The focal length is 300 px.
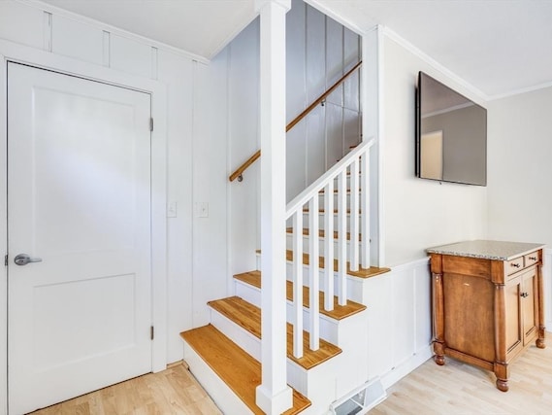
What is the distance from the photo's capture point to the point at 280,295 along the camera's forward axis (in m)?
1.38

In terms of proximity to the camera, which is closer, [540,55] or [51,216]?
[51,216]

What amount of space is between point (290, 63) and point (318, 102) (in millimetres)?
527

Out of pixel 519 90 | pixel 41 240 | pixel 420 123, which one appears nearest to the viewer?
pixel 41 240

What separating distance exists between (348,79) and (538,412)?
3056mm

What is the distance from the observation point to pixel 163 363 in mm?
2099

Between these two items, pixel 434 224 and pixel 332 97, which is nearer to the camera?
pixel 434 224

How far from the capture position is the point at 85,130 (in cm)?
185

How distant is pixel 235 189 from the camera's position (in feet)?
8.02

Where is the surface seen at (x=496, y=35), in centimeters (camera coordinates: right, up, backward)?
(149, 116, -198)

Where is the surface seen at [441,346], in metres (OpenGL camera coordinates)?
(1.25, -1.04, -2.22)

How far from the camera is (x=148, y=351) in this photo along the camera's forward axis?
206 cm

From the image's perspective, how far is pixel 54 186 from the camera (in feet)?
5.77

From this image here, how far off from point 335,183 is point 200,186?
4.42 ft

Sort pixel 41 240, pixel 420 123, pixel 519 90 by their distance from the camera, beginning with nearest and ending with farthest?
pixel 41 240, pixel 420 123, pixel 519 90

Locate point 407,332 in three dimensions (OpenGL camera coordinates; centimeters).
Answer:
(95, -90, -212)

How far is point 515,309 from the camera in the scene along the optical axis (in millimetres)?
2103

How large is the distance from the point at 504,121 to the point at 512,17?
5.26 ft

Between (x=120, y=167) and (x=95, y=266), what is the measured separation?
0.65 meters

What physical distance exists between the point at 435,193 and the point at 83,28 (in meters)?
2.71

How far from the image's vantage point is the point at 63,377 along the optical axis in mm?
1782

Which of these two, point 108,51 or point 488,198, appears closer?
point 108,51

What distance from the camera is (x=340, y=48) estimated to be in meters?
3.26
